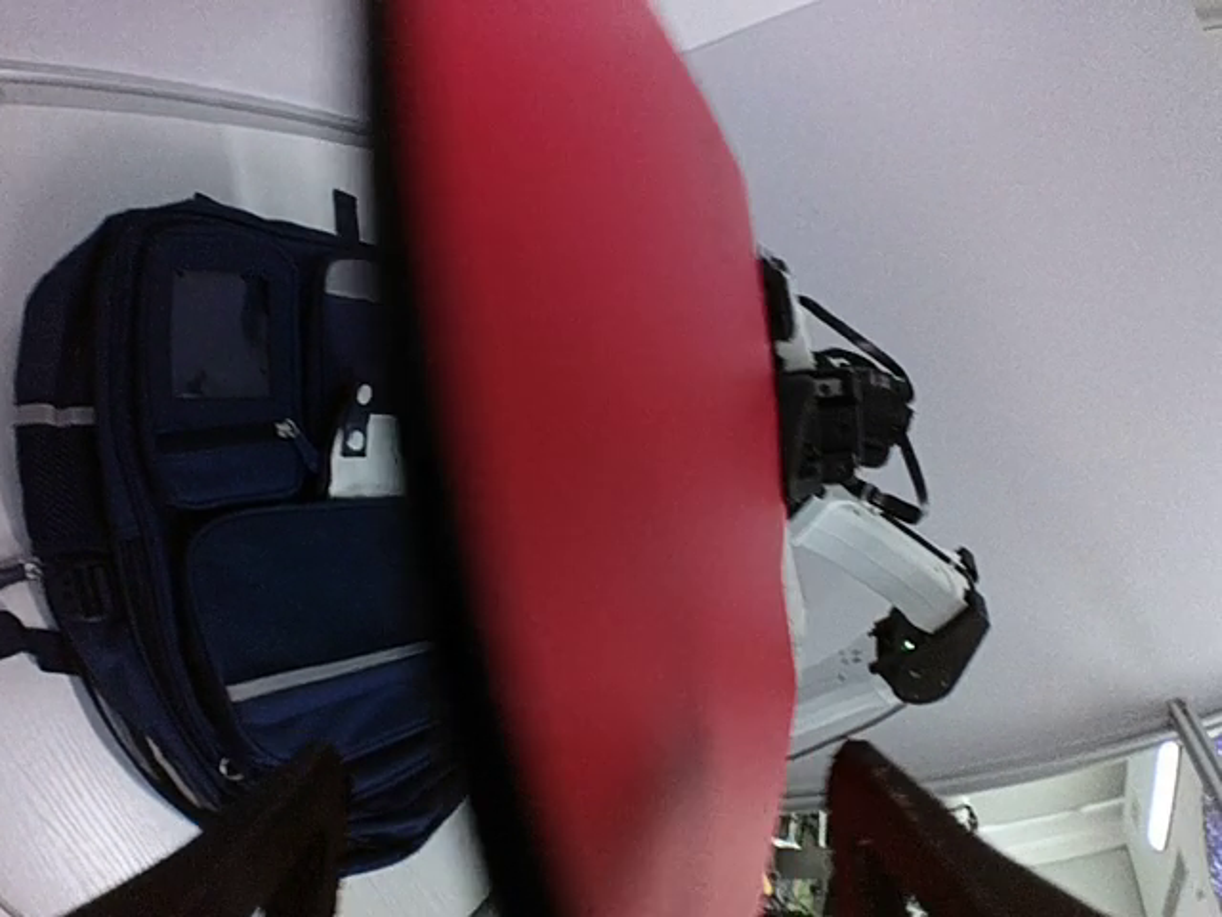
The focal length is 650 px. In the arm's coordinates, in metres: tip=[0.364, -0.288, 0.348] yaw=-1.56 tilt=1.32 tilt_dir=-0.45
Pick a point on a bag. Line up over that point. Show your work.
Bag: at (239, 612)
Going straight down, the gripper lands at: (42, 728)
Error right in the image ≈ 0.080 m
Error up in the image ≈ 0.095 m
Image right, in the arm's axes = (cos(yaw), sin(yaw)) = (cos(-1.56), sin(-1.56)) = (0.011, -1.000)
Image up, in the arm's axes = (-sin(yaw), cos(yaw)) = (1.000, 0.011)
Move = error right × image right + error up × image up = 0.080 × (0.011, -1.000) + 0.095 × (1.000, 0.011) = (0.096, -0.079) m
Target = tip + move = (0.364, -0.288) + (0.096, -0.079) = (0.460, -0.367) m
Length of the move = √(0.096² + (-0.079)²) = 0.124 m
Already lined up (within 0.02 m)? 0.124 ≥ 0.02, so no
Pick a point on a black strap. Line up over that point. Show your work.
Black strap: at (41, 644)
Going straight down, the gripper lands at: (42, 728)
Error right in the image ≈ -0.014 m
Error up in the image ≈ 0.043 m
Image right, in the arm's axes = (cos(yaw), sin(yaw)) = (cos(-1.56), sin(-1.56)) = (0.011, -1.000)
Image up, in the arm's axes = (-sin(yaw), cos(yaw)) = (1.000, 0.011)
Move = error right × image right + error up × image up = -0.014 × (0.011, -1.000) + 0.043 × (1.000, 0.011) = (0.043, 0.014) m
Target = tip + move = (0.364, -0.288) + (0.043, 0.014) = (0.407, -0.274) m
Length of the move = √(0.043² + 0.014²) = 0.045 m
Already lined up (within 0.02 m)? 0.045 ≥ 0.02, so no
